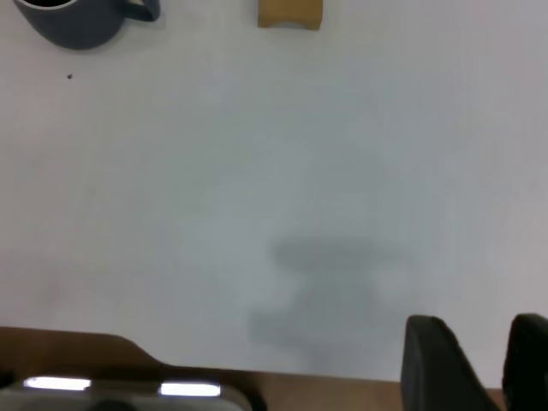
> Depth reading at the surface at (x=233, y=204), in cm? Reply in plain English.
Roughly 50 centimetres from the viewpoint.
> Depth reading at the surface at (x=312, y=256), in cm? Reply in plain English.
Roughly 50 centimetres from the viewpoint.
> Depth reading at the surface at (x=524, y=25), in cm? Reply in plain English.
Roughly 54 centimetres from the viewpoint.
